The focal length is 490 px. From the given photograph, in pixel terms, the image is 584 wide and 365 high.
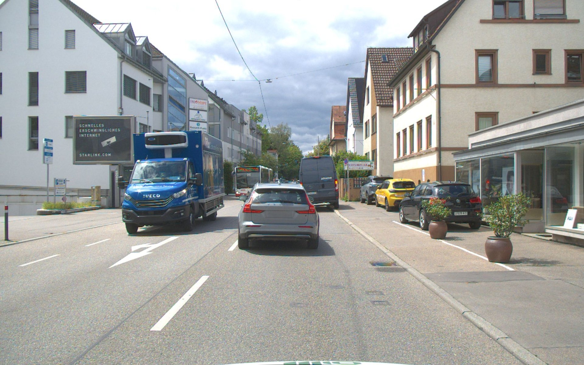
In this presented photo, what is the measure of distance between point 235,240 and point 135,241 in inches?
105

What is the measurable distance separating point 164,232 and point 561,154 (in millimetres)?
11173

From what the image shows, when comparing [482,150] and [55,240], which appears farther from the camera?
[482,150]

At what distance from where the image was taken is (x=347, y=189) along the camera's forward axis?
129 feet

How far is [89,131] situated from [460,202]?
23.8 m

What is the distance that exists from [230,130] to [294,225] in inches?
2602

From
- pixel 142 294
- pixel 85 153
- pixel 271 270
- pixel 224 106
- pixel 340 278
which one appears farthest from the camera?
pixel 224 106

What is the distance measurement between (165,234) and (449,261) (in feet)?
28.2

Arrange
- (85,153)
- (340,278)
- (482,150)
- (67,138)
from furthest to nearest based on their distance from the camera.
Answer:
(67,138), (85,153), (482,150), (340,278)

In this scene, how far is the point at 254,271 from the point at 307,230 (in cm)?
225

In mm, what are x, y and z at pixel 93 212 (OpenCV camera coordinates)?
(-10598, 1650, 25579)

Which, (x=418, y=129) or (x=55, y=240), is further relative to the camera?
(x=418, y=129)

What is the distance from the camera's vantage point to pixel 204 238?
1331 cm

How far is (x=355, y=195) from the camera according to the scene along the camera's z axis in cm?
3382

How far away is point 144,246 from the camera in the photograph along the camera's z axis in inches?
460

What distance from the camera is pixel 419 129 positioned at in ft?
88.9

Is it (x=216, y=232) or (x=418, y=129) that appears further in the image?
(x=418, y=129)

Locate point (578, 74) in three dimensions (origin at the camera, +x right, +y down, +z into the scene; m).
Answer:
(14.85, -5.26, 25.92)

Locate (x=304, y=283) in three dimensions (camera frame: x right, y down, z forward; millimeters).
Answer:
(126, 1520, 7537)

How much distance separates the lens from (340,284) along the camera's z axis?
7.54 metres

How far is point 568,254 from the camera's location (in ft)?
31.8

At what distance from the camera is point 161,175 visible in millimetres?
16982

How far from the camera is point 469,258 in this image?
31.6ft
